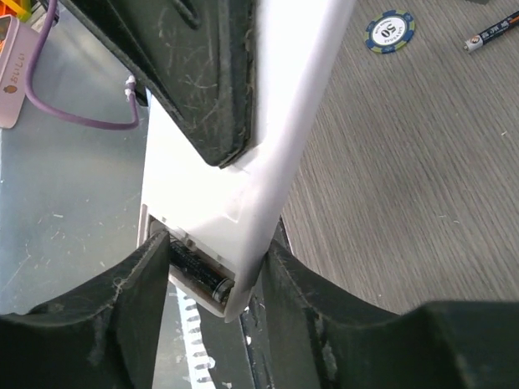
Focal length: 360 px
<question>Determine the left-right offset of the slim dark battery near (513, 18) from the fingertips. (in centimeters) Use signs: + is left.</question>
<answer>-21.1</answer>
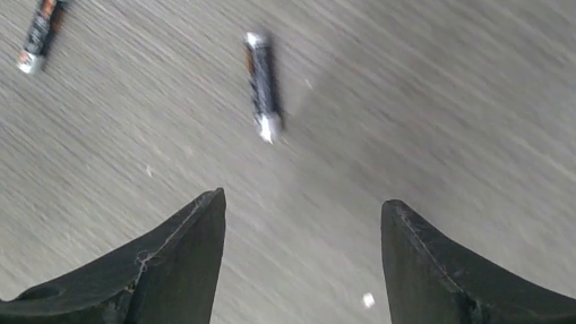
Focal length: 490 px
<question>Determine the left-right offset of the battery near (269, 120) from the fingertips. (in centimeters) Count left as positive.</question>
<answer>+1.4</answer>
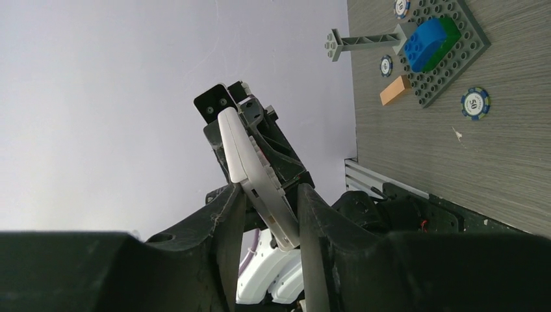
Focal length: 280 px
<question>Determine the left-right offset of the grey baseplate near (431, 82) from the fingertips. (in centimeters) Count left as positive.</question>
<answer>-22.2</answer>
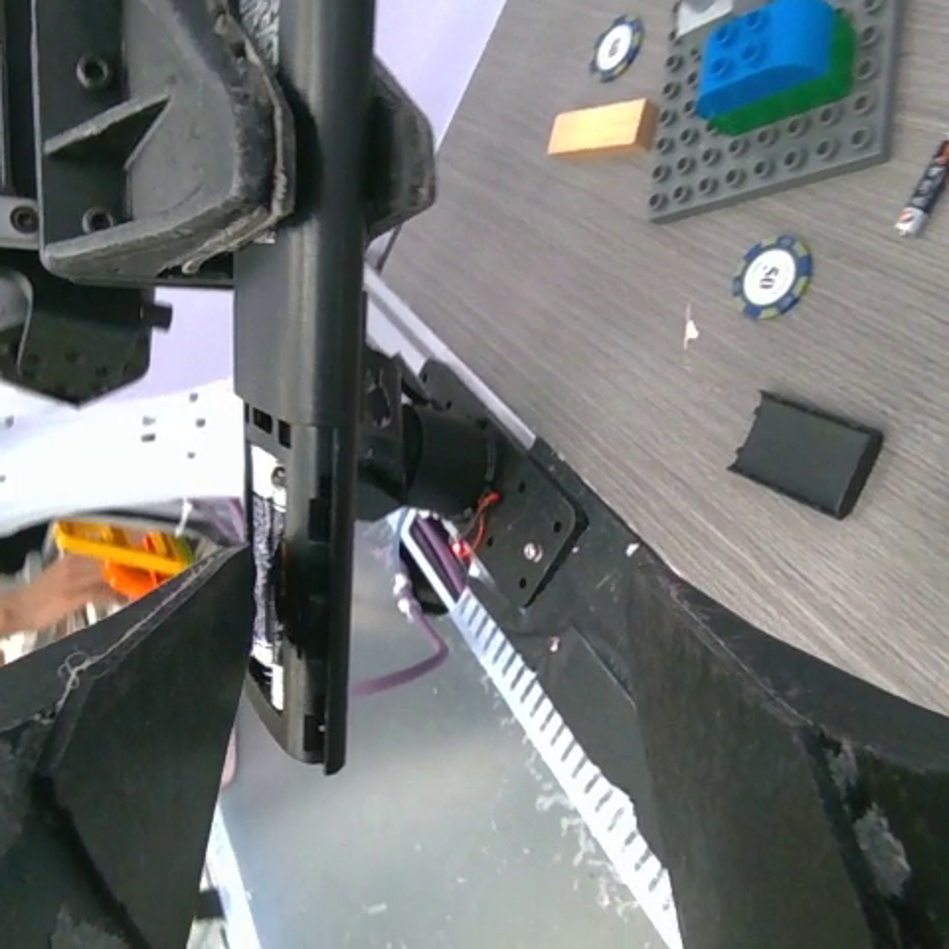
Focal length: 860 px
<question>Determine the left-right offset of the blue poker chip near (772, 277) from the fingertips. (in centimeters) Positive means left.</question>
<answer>-15.1</answer>
